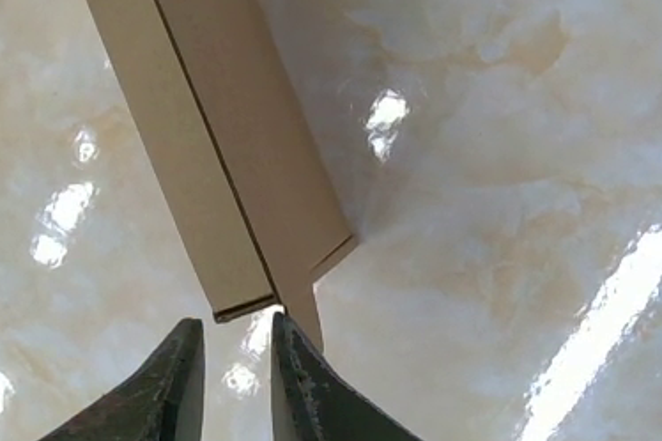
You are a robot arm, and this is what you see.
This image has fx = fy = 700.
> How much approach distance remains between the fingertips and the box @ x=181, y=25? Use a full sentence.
The approach-axis offset between the TCP and the box @ x=181, y=25 is 8.1 cm.
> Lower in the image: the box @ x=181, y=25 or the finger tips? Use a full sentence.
In the image, the finger tips appear lower than the box @ x=181, y=25.
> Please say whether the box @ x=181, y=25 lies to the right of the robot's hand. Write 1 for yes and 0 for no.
0
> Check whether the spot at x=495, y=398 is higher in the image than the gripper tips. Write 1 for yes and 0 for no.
0.
